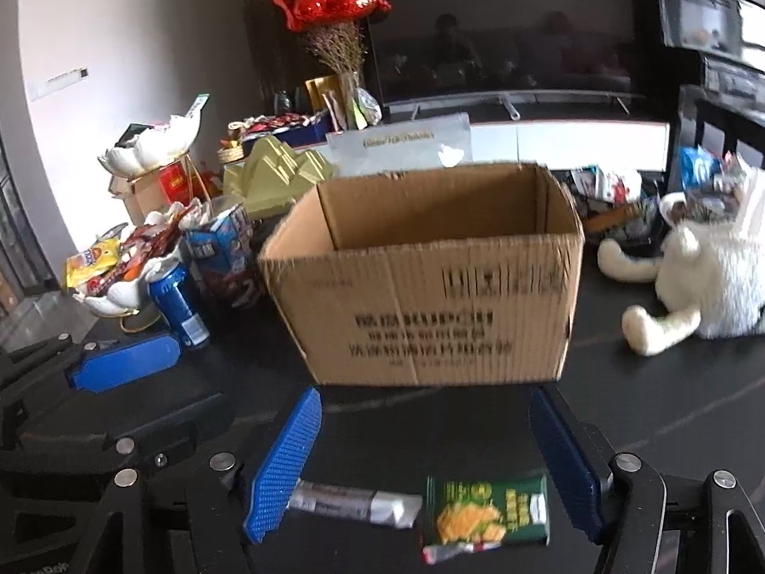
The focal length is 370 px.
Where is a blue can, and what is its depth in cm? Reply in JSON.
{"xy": [178, 305], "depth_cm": 36.9}
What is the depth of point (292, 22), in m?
1.231
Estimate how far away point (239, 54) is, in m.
2.708
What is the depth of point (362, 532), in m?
0.222
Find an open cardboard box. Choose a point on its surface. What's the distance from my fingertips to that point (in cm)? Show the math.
Where the fingertips would meet: pixel (428, 389), depth: about 12.9 cm
Open cardboard box: pixel (438, 308), depth: about 26.0 cm
Forward = object depth - fingertip depth = 26.0 - 12.9 = 13.1 cm
Right of the fingertips: about 0.8 cm
Down from the fingertips: about -2.3 cm
Total distance = sqrt(forward^2 + right^2 + down^2) = sqrt(13.1^2 + 0.8^2 + (-2.3)^2) = 13.3 cm
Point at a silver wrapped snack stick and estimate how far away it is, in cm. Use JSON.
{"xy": [355, 503], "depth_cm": 22.8}
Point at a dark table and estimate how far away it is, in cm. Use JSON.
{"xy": [716, 414], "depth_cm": 23.9}
